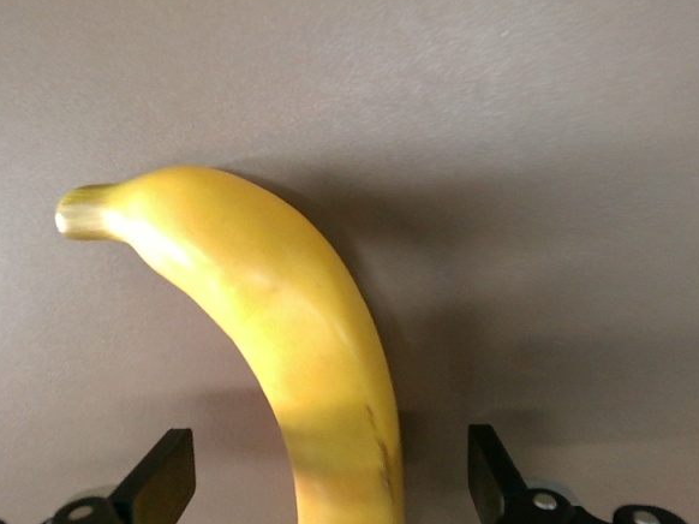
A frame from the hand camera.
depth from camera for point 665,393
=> Close to 14.3 cm.
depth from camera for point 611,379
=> Close to 14.4 cm.
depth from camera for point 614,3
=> Close to 11.8 cm.
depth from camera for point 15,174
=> Close to 15.8 cm.
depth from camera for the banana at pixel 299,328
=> Close to 12.2 cm.
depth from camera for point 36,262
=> Close to 16.6 cm.
